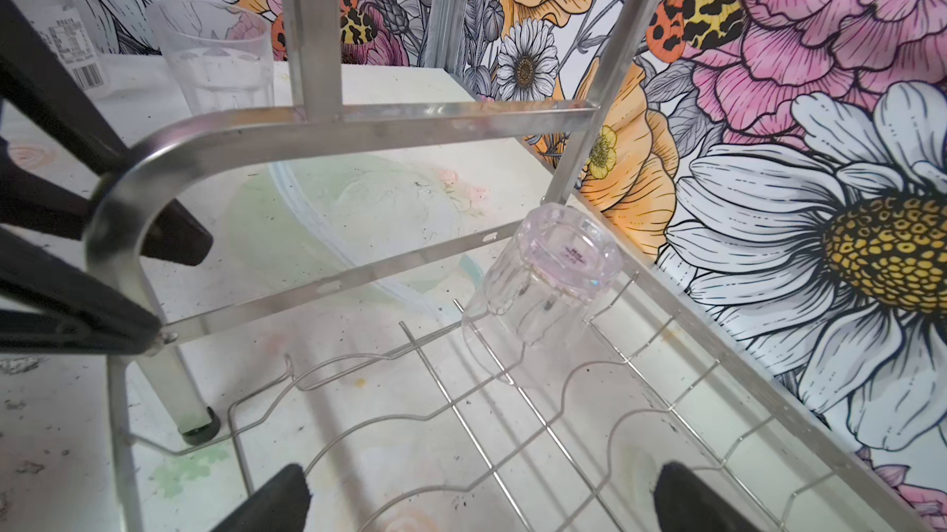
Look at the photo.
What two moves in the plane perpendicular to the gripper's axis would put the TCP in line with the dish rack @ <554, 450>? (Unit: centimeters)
4.8 centimeters right, 10.5 centimeters down
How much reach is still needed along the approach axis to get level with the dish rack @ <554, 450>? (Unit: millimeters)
95 millimeters
